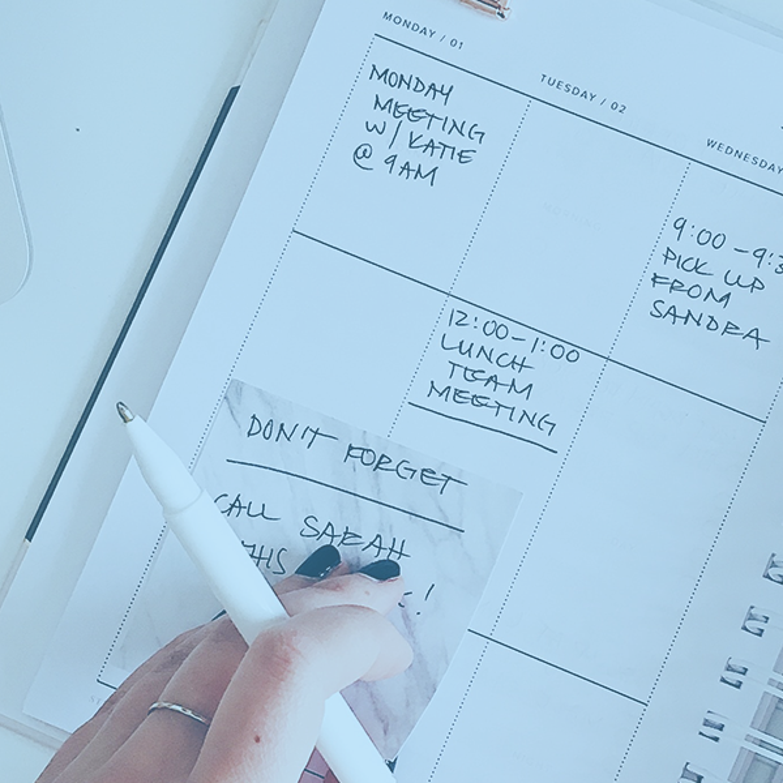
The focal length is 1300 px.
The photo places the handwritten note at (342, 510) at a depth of 316 millimeters.
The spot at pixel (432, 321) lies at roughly 313 millimeters from the camera.
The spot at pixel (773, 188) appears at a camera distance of 308 millimeters.
